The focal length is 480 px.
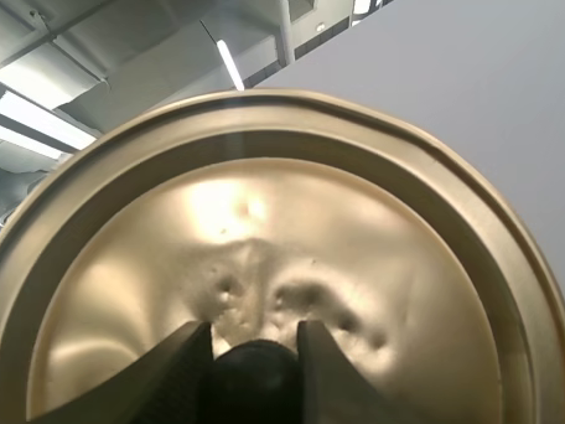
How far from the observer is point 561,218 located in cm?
34.2

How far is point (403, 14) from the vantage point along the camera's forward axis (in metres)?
0.406

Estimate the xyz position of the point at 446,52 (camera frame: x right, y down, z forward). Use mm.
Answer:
(136, -132, 394)

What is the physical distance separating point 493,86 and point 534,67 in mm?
36

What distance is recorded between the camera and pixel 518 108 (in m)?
0.377

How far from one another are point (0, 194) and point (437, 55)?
1983 mm

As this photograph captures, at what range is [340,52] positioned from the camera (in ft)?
1.326

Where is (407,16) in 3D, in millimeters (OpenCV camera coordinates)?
(106, -165, 405)

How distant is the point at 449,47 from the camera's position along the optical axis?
1.295 ft

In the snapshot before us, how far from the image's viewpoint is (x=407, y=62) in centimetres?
39.7

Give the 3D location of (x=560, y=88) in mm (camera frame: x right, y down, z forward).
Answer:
(222, -99, 374)

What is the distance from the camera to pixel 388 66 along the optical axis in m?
0.398

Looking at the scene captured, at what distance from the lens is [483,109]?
383mm

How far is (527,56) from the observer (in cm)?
38.5
